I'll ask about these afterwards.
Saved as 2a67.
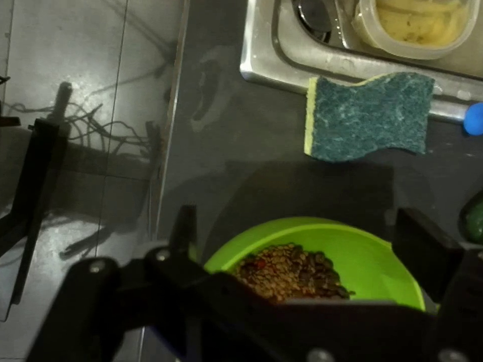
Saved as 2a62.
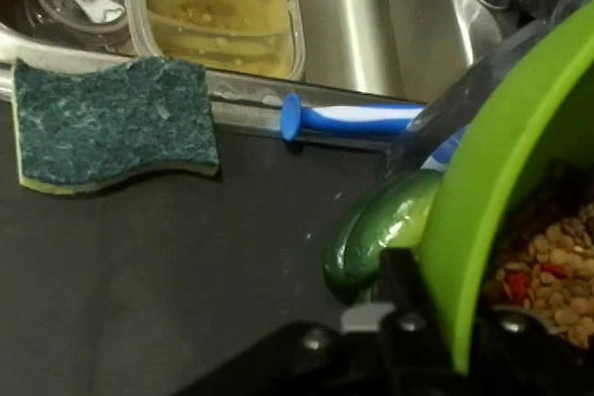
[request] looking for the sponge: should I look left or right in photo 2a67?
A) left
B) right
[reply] B
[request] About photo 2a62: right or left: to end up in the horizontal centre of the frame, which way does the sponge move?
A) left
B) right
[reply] B
